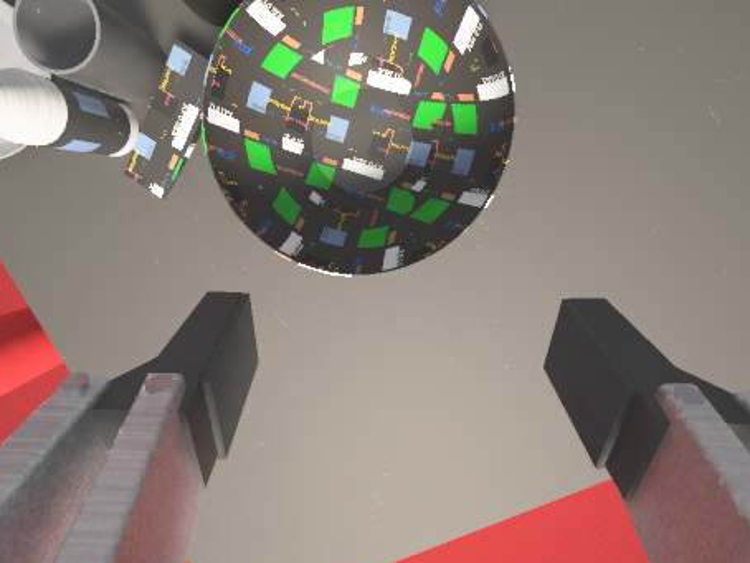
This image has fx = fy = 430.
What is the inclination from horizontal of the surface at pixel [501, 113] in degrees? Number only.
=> 79
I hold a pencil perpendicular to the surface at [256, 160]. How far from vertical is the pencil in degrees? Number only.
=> 60
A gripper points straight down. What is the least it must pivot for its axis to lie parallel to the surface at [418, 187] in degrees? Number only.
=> 42
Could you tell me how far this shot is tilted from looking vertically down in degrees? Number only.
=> 12
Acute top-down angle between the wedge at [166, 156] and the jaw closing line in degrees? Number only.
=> 58
